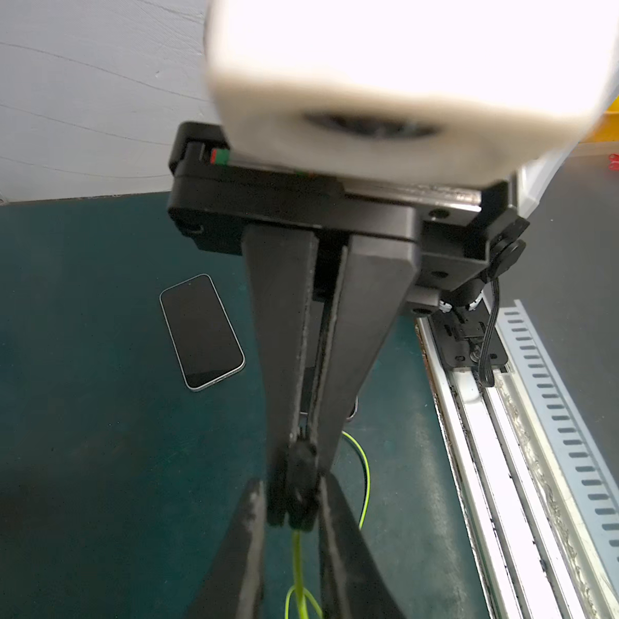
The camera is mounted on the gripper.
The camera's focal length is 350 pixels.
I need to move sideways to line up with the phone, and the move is 10.5 centimetres to the left.
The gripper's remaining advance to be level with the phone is 29.8 centimetres.
